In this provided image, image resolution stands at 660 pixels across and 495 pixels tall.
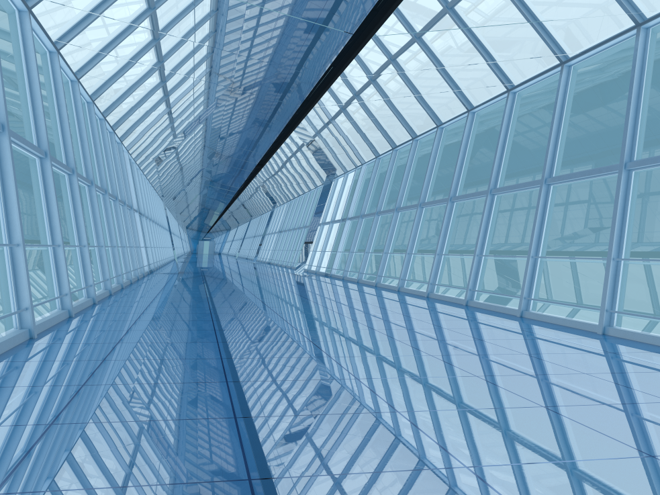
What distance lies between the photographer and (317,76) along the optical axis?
28.1ft

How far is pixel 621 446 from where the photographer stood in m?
3.44

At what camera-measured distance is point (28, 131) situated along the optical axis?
75.1 feet

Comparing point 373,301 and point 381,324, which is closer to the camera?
point 381,324

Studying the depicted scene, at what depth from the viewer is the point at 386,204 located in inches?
1434

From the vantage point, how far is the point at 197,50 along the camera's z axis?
8538 mm

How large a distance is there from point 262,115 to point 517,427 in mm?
9190

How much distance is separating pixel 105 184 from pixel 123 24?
6860mm

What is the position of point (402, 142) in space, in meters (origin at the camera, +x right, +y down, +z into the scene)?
(2.38, -3.34, 18.46)

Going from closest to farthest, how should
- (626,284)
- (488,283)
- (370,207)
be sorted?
(488,283)
(370,207)
(626,284)

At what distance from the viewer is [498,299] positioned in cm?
3577

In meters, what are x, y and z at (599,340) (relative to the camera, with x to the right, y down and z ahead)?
(3.25, 1.05, 7.50)

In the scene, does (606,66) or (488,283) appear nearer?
(488,283)

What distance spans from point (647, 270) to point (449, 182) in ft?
56.7

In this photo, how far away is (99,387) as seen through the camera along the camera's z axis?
445 cm

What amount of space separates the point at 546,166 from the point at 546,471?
8014 millimetres

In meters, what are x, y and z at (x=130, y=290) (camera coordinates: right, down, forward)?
(-4.51, 0.90, 13.73)

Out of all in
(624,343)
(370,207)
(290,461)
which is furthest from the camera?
(370,207)

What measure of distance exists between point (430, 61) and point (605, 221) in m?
37.3

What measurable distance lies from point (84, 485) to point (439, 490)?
1.48 meters

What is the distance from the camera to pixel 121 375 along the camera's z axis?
4852mm

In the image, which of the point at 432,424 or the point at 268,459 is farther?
the point at 432,424

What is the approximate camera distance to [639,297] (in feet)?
138
